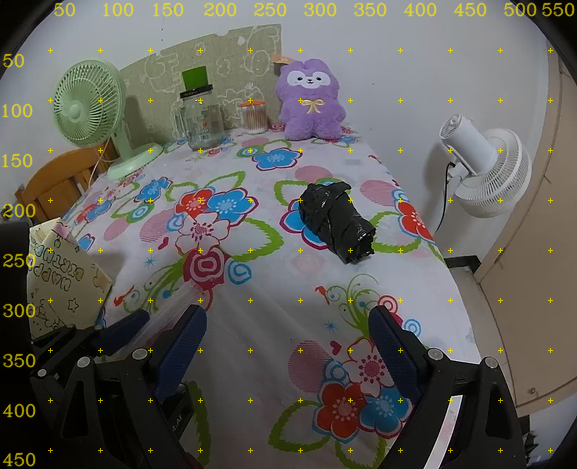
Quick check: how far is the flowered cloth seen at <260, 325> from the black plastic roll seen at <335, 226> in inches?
4.1
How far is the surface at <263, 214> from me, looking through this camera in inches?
9.8
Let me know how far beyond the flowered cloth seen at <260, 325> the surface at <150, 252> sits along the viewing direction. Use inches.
2.4
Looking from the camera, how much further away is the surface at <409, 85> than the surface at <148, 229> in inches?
6.4
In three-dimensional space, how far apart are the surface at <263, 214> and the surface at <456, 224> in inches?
37.5
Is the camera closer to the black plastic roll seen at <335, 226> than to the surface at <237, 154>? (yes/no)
Yes.
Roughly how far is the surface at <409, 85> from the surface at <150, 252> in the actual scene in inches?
27.1
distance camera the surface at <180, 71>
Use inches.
15.4
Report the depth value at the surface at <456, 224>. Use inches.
30.7
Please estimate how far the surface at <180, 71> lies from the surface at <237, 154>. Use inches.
13.2
